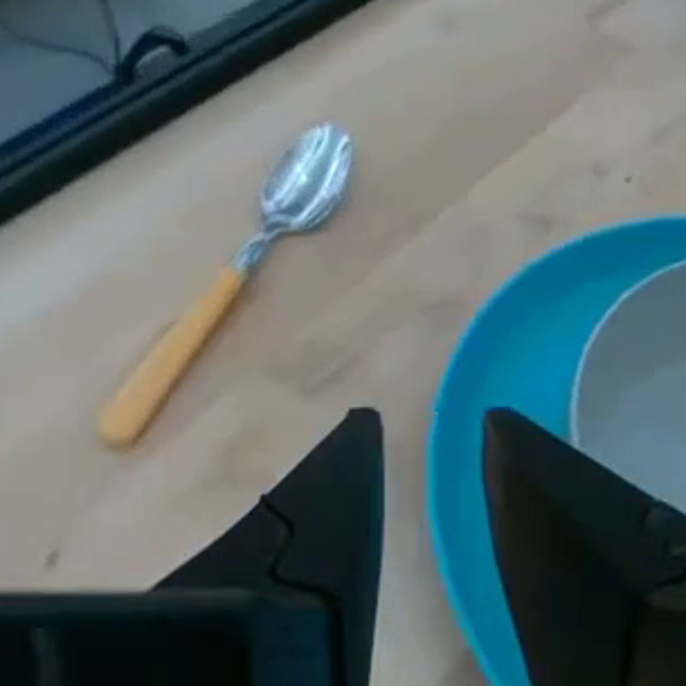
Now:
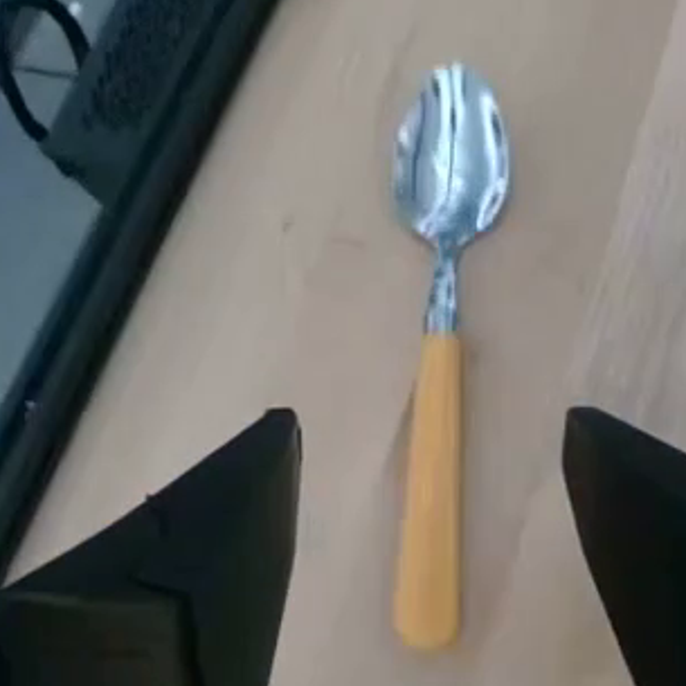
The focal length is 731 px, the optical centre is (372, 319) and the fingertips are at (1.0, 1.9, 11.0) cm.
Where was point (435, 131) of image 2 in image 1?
[304, 147]
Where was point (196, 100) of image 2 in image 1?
[183, 81]
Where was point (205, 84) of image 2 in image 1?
[194, 75]
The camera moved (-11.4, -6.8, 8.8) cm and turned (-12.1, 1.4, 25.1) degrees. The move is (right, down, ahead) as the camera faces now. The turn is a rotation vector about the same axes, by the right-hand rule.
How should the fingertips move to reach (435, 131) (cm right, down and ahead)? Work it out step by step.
Same point in image 1: (304, 147)
Lens distortion: small
Without the rotation = (304, 147) rotated by (12.1, -1.4, -25.1) degrees = (174, 31)
Parallax in x = 174 − 435 = -261 px
Pixels from centre = 174 − 372 = -198 px
Depth = (focal length × move right − pixels from centre × move ahead) ÷ parallax = (731 × (-11.4) − (-198) × 8.8) ÷ (-261) = (-8333.4 − (-1742.4)) ÷ (-261) = -6591 ÷ (-261) = 25.3 cm
Right of the camera = (x − centre x) × depth ÷ focal length = (435 − 372) × 25.3 ÷ 731 = 2.2 cm
Down from the camera = (y − centre y) × depth ÷ focal length = (131 − 319) × 25.3 ÷ 731 = -6.5 cm
From the fingertips = (right, down, depth) − fingertips = (2.2, -6.5, 25.3) − (1.0, 1.9, 11.0) = (1.2, -8.4, 14.3) cm
Between the fingers? no
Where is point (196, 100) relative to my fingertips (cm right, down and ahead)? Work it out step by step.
Same point in image 1: (183, 81)
Lens distortion: small
Without the rotation = (183, 81) rotated by (12.1, -1.4, -25.1) degrees = (21, 19)
Parallax in x = 21 − 196 = -175 px
Pixels from centre = 21 − 372 = -351 px
Depth = (focal length × move right − pixels from centre × move ahead) ÷ parallax = (731 × (-11.4) − (-351) × 8.8) ÷ (-175) = (-8333.4 − (-3088.8)) ÷ (-175) = -5244.6 ÷ (-175) = 30.0 cm
Right of the camera = (x − centre x) × depth ÷ focal length = (196 − 372) × 30.0 ÷ 731 = -7.2 cm
Down from the camera = (y − centre y) × depth ÷ focal length = (100 − 319) × 30.0 ÷ 731 = -9.0 cm
From the fingertips = (right, down, depth) − fingertips = (-7.2, -9.0, 30.0) − (1.0, 1.9, 11.0) = (-8.2, -10.9, 19.0) cm
Between the fingers? no
